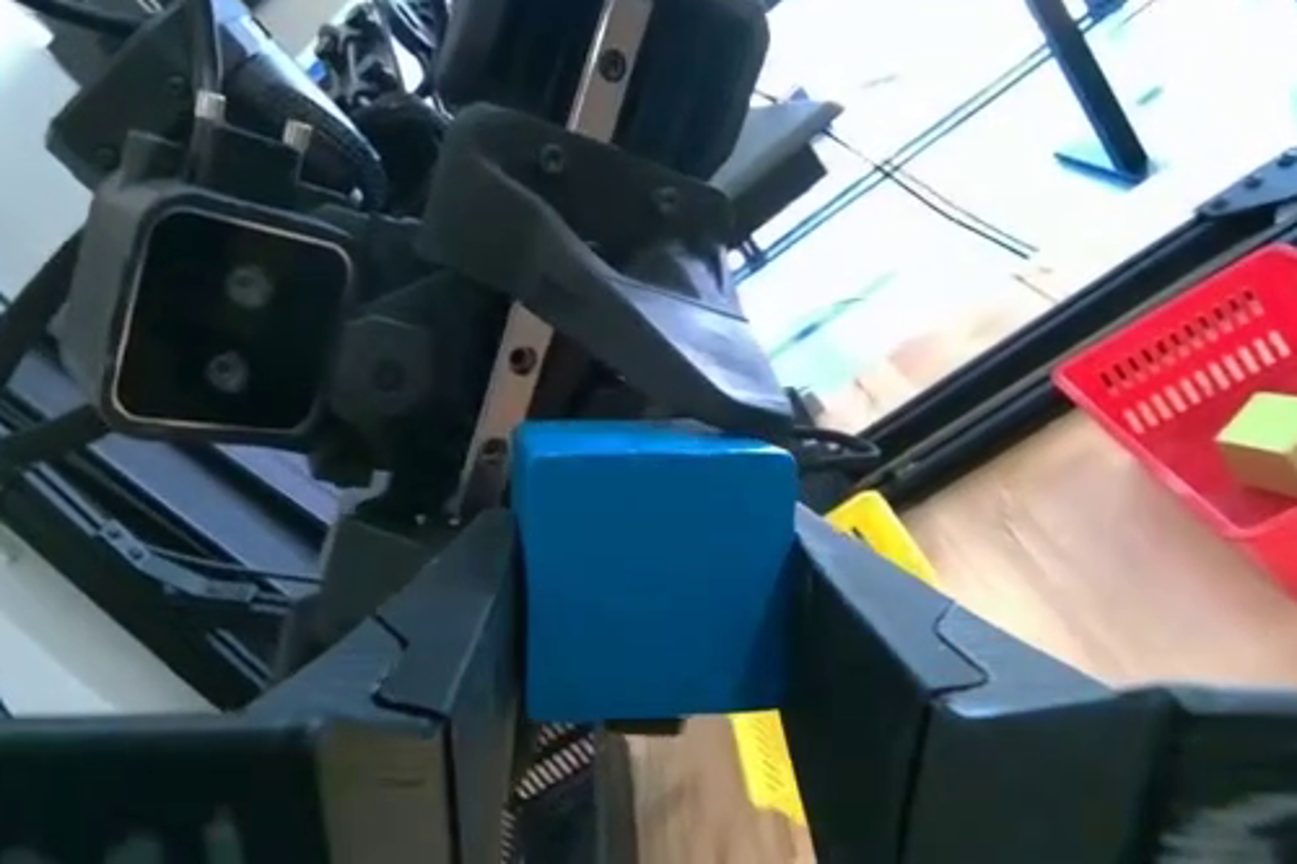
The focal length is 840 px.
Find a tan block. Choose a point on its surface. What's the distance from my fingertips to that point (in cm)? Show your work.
Where the fingertips would meet: pixel (641, 540), depth ≈ 10.9 cm
Tan block: pixel (1282, 439), depth ≈ 34.4 cm
Forward = object depth − fingertip depth = 34.4 − 10.9 = 23.5 cm
Right of the fingertips ≈ 28.8 cm
Down from the fingertips ≈ -0.1 cm
Distance = √(forward² + right² + down²) = √(23.5² + 28.8² + (-0.1)²) = 37.2 cm
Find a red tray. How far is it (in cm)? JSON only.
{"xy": [1166, 385], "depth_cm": 42.4}
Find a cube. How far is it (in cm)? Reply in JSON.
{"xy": [652, 566], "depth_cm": 9.2}
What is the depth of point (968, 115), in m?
3.150
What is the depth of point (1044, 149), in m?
2.666
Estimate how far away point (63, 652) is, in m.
2.679
